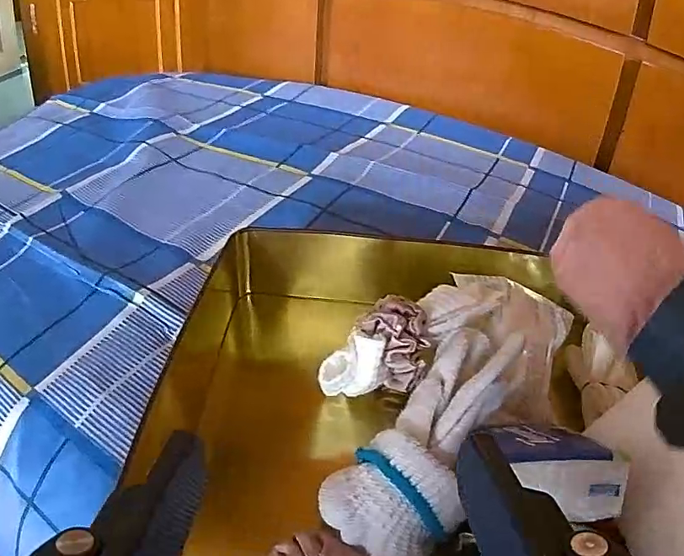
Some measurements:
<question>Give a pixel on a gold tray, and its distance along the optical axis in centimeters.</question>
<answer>(250, 356), 29.2 cm</answer>
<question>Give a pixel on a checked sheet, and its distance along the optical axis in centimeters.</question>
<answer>(98, 238), 37.0 cm</answer>
